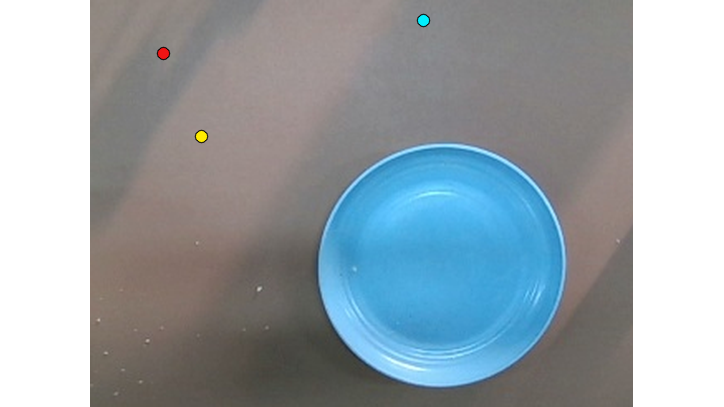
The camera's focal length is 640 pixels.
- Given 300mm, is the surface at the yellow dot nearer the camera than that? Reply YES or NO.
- NO.
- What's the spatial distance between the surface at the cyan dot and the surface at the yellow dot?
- 201mm.
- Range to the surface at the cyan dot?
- 517mm.
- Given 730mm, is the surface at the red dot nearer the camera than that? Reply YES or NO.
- YES.
